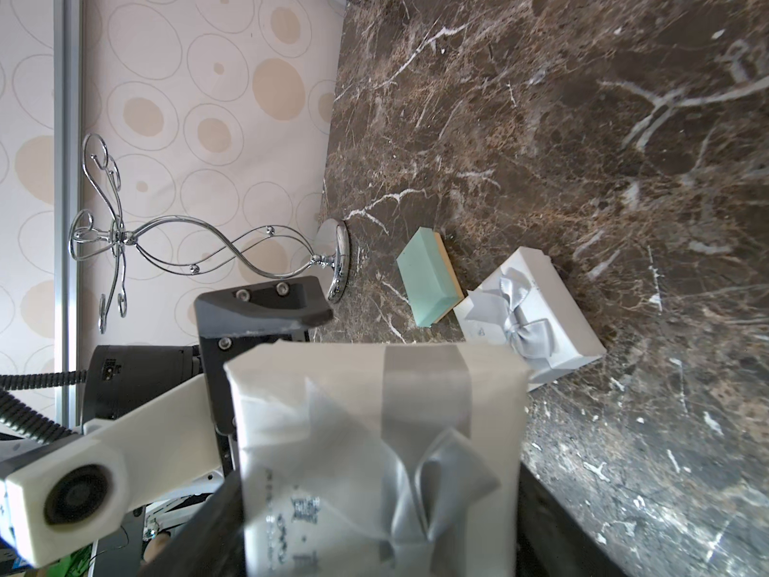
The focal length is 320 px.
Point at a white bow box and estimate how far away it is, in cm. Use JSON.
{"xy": [378, 437], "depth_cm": 7.3}
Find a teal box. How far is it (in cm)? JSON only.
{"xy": [429, 279], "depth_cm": 30.6}
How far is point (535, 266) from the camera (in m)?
0.21
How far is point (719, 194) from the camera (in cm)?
15.9
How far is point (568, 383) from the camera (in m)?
0.22
